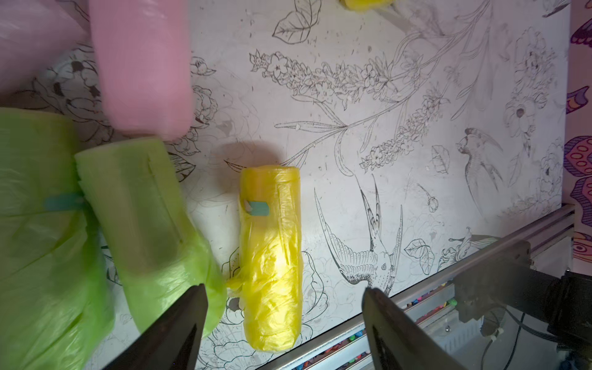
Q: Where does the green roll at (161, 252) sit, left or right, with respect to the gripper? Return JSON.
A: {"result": "left"}
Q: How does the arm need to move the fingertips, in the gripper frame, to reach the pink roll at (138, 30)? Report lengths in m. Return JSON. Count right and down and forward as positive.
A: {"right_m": -0.087, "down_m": -0.107, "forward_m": 0.084}
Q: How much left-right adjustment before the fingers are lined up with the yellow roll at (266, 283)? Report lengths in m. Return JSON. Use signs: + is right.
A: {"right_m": -0.016}
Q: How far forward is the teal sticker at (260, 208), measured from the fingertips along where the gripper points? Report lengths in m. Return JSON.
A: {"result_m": 0.069}
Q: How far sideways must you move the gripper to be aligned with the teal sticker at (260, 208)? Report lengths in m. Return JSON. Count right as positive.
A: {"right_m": -0.020}
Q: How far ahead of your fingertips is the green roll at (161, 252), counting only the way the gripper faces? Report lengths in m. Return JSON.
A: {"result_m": 0.035}
